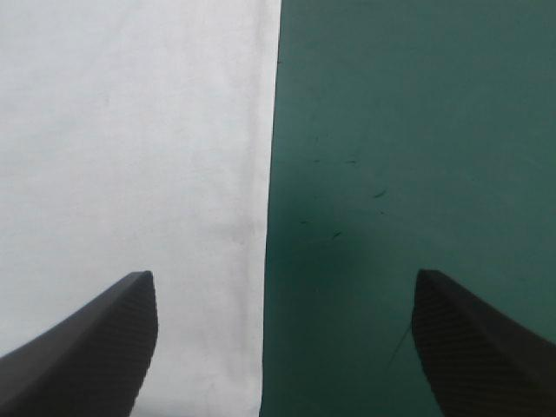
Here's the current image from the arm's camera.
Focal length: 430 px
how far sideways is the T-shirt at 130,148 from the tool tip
0.083 metres left.
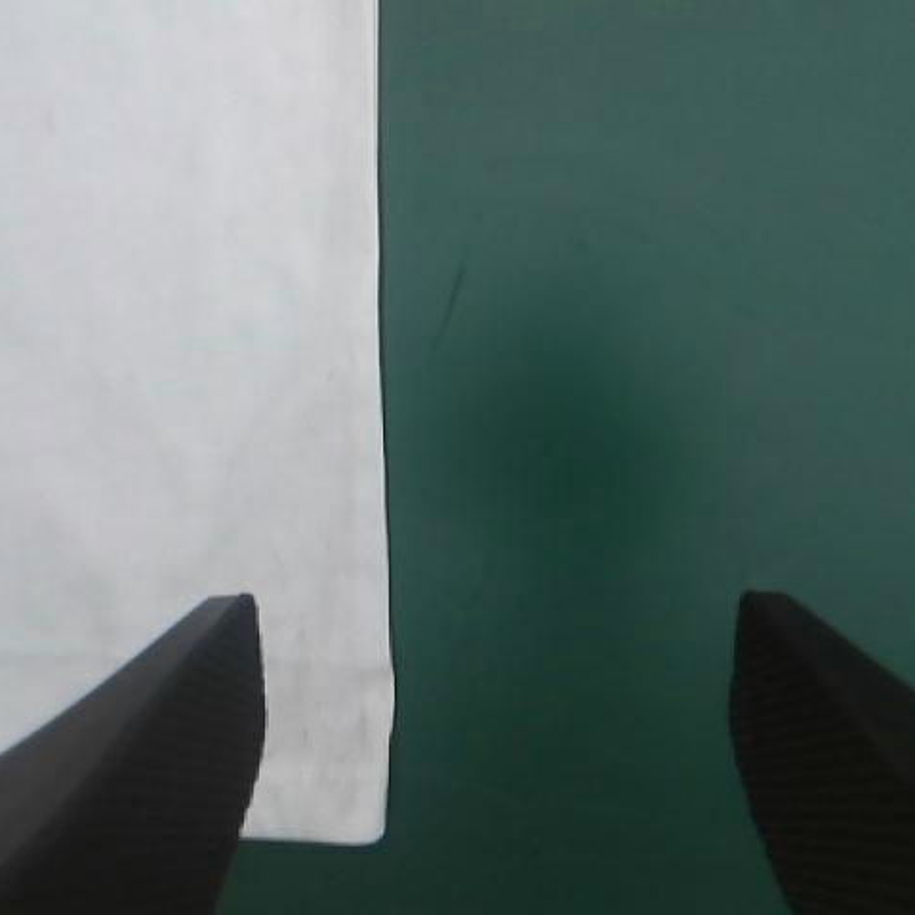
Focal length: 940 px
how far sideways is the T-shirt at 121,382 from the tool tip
0.107 metres left.
